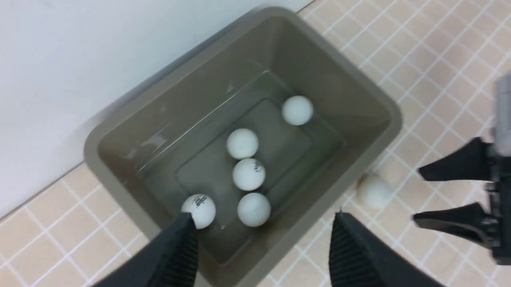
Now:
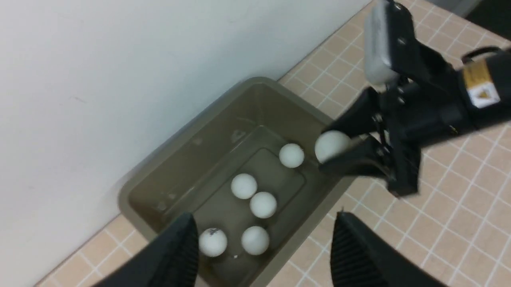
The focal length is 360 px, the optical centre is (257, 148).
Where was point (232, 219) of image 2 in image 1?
[223, 183]
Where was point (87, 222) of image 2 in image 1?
[38, 170]
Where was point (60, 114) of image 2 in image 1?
[0, 16]
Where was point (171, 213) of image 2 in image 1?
[149, 167]
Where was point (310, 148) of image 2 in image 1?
[322, 104]
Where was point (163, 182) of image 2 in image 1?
[143, 130]
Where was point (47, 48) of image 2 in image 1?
out of view
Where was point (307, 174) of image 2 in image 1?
[314, 136]
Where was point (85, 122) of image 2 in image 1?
[40, 35]
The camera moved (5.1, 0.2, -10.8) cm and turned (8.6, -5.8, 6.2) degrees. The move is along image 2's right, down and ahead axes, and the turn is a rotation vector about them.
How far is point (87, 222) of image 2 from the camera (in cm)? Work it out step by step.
In image 1: (38, 170)
Lens distortion: small
Corrected for the turn = (38, 170) rotated by (-8.6, 5.8, -6.2) degrees = (87, 244)
Disparity in y = 244 − 222 = 22 px
Pixels from centre = 244 − 148 = 96 px
Depth = (focal length × move down − pixels from centre × move ahead) ÷ disparity = (360 × 0.2 − 96 × (-10.8)) ÷ 22 = (72 − (-1036.8)) ÷ 22 = 1108.8 ÷ 22 = 50.4 cm
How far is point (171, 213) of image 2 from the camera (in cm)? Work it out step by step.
In image 1: (149, 167)
Lens distortion: small
Corrected for the turn = (149, 167) rotated by (-8.6, 5.8, -6.2) degrees = (191, 230)
Disparity in x = 191 − 171 = 20 px
Pixels from centre = 191 − 257 = -66 px
Depth = (focal length × move right − pixels from centre × move ahead) ÷ disparity = (360 × 5.1 − (-66) × (-10.8)) ÷ 20 = (1836 − 712.8) ÷ 20 = 1123.2 ÷ 20 = 56.2 cm
